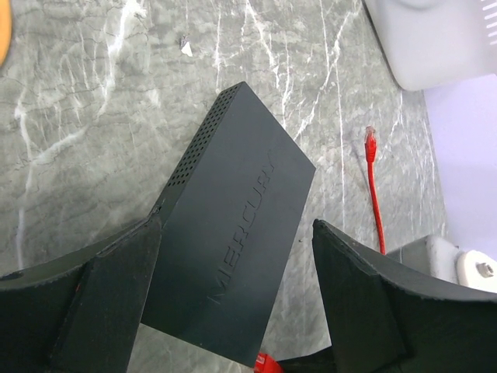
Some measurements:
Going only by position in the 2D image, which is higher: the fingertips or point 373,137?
Point 373,137

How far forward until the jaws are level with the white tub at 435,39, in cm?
34.7

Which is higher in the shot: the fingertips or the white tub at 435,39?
The white tub at 435,39

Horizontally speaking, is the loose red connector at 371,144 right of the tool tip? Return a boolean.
True

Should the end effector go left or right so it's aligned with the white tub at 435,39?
right

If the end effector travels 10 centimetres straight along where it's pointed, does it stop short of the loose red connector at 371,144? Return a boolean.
True

